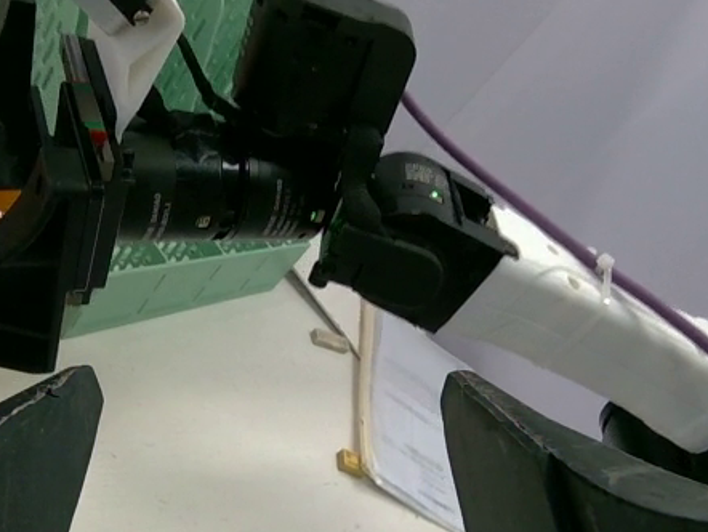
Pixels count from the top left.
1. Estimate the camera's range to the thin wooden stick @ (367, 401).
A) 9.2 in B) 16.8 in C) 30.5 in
C
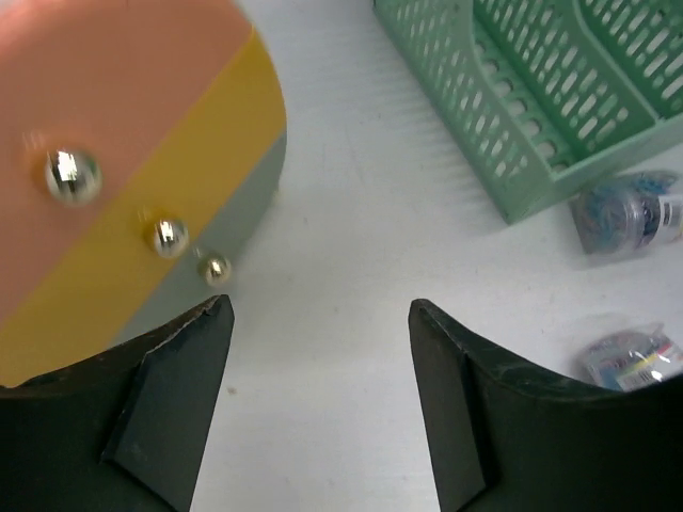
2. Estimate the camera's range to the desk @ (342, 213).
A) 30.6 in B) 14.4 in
B
